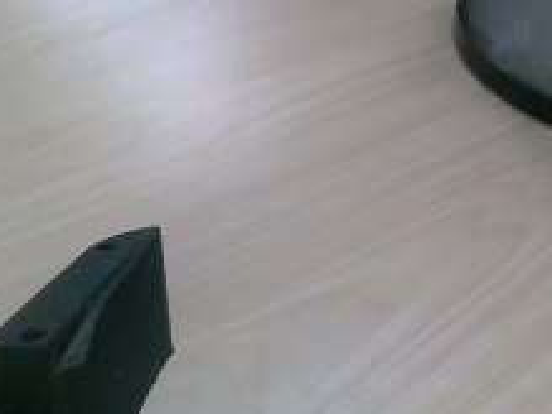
Input: Say the depth of the point at (444, 402).
Output: 19.4 cm.
Input: Say the depth of the point at (79, 165).
Output: 26.9 cm.
Input: Say the depth of the point at (230, 286).
Output: 22.6 cm.
Input: Say the depth of the point at (26, 167).
Output: 26.7 cm.
Input: Say the depth of the point at (530, 329).
Output: 21.4 cm.
Input: Say the depth of the point at (447, 112).
Output: 30.4 cm.
Input: The point at (311, 354) — depth?
Output: 20.6 cm.
